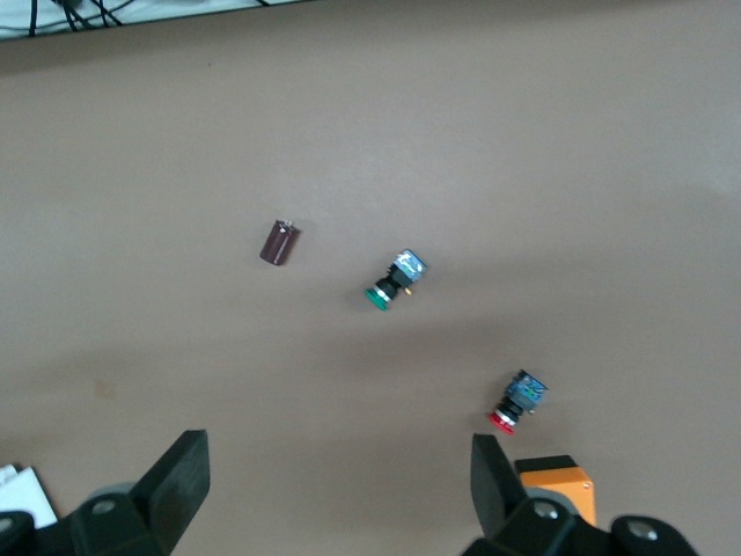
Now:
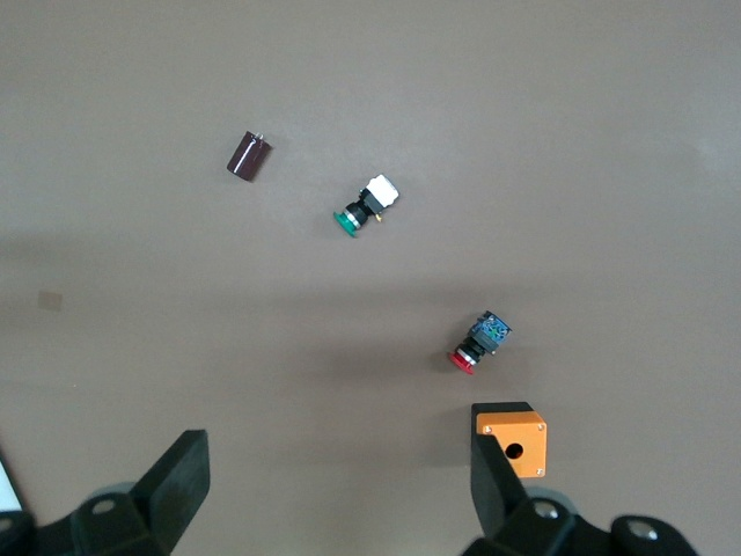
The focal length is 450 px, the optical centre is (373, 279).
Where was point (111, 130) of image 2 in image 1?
[150, 228]
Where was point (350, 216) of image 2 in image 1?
[380, 292]
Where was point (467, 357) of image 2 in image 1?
[505, 418]
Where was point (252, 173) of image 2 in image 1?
[283, 257]
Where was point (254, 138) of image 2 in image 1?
[282, 226]
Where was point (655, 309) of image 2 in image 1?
[693, 356]
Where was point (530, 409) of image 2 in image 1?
[574, 464]
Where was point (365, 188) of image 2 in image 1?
[392, 263]
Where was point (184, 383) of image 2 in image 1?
[234, 460]
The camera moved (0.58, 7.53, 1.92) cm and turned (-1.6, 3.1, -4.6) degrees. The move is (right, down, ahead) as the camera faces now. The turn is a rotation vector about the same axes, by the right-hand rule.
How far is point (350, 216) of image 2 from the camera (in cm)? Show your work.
Same point in image 1: (380, 292)
Lens distortion: small
Corrected for the turn = (380, 292) rotated by (1.6, -3.1, 4.6) degrees = (355, 279)
Shift in y = 279 - 216 = 63 px
Pixels from centre = 279 - 279 = 0 px
Depth = (focal length × move down - pixels from centre × move ahead) / shift = (450 × 7.53 - 0 × 1.92) / 63 = (3388.5 - 0) / 63 = 3388.5 / 63 = 53.8 cm
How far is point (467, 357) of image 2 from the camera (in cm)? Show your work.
Same point in image 1: (505, 418)
Lens distortion: small
Corrected for the turn = (505, 418) rotated by (1.6, -3.1, 4.6) degrees = (467, 412)
Shift in y = 412 - 357 = 55 px
Pixels from centre = 412 - 279 = 133 px
Depth = (focal length × move down - pixels from centre × move ahead) / shift = (450 × 7.53 - 133 × 1.92) / 55 = (3388.5 - 255.36) / 55 = 3133.14 / 55 = 57.0 cm
